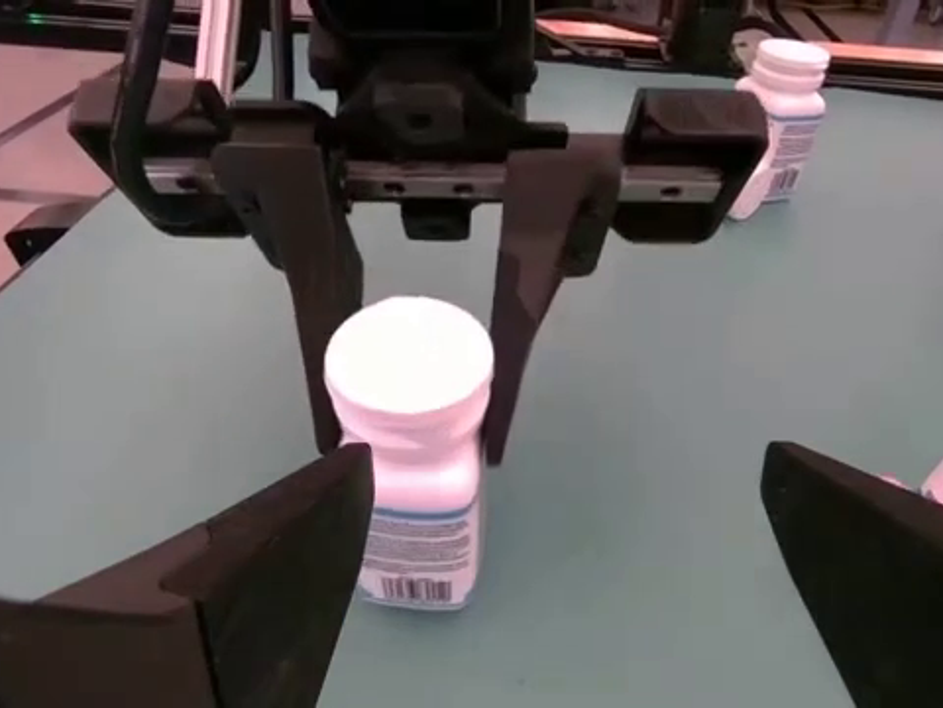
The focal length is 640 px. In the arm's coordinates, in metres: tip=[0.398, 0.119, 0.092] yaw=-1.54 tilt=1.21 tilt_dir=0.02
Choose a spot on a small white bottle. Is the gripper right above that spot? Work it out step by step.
Small white bottle: pixel (784, 79)
Going straight down, the gripper lands at: (534, 699)
Gap right in the picture ≈ 0.143 m
Gap up in the picture ≈ 0.292 m
Picture right, in the arm's axes = (cos(yaw), sin(yaw)) = (cos(-1.54), sin(-1.54)) = (0.031, -1.000)
Picture up, in the arm's axes = (-sin(yaw), cos(yaw)) = (1.000, 0.031)
Move = gap right × picture right + gap up × picture up = 0.143 × (0.031, -1.000) + 0.292 × (1.000, 0.031) = (0.296, -0.134) m
New position = tip + move = (0.398, 0.119) + (0.296, -0.134) = (0.694, -0.015) m
Length of the move = √(0.296² + (-0.134)²) = 0.325 m
Lined up (within 0.02 m)? 0.325 ≥ 0.02, so no
